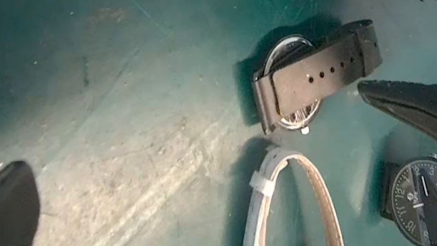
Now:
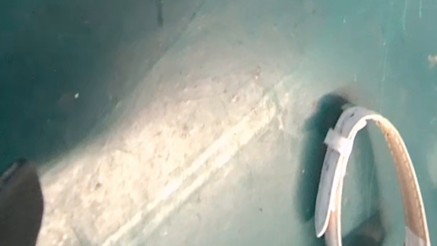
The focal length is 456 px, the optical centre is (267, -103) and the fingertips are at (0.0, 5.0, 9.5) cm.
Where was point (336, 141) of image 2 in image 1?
[260, 182]
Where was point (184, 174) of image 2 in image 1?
[111, 231]
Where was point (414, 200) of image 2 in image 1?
[334, 232]
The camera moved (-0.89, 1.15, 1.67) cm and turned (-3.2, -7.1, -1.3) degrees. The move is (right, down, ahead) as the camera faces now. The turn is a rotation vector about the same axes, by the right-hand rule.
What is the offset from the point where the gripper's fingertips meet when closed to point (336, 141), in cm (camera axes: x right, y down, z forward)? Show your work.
Same point in image 1: (260, 182)
Lens distortion: small
Without the rotation = (260, 182) rotated by (3.2, 7.1, 1.3) degrees = (310, 149)
Disparity in x = 310 - 336 = -26 px
Pixels from centre = 310 - 267 = 43 px
Depth = (focal length * move right - pixels from centre * move ahead) / disparity = (456 * (-0.89) - 43 * 1.67) / (-26) = (-405.84 - 71.81) / (-26) = -477.65 / (-26) = 18.4 cm
Right of the camera: about 2.8 cm
Down from the camera: about 9.2 cm
Offset = (right, down, depth) - fingertips = (2.8, 9.2, 18.4) - (0.0, 5.0, 9.5) = (2.8, 4.2, 8.9) cm
Between the fingers? no
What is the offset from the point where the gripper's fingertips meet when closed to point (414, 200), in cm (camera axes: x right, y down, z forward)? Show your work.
Same point in image 1: (334, 232)
Lens distortion: small
Without the rotation = (334, 232) rotated by (3.2, 7.1, 1.3) degrees = (382, 204)
Disparity in x = 382 - 414 = -32 px
Pixels from centre = 382 - 267 = 115 px
Depth = (focal length * move right - pixels from centre * move ahead) / disparity = (456 * (-0.89) - 115 * 1.67) / (-32) = (-405.84 - 192.05) / (-32) = -597.89 / (-32) = 18.7 cm
Right of the camera: about 6.1 cm
Down from the camera: about 11.6 cm
Offset = (right, down, depth) - fingertips = (6.1, 11.6, 18.7) - (0.0, 5.0, 9.5) = (6.1, 6.6, 9.2) cm
Between the fingers? no
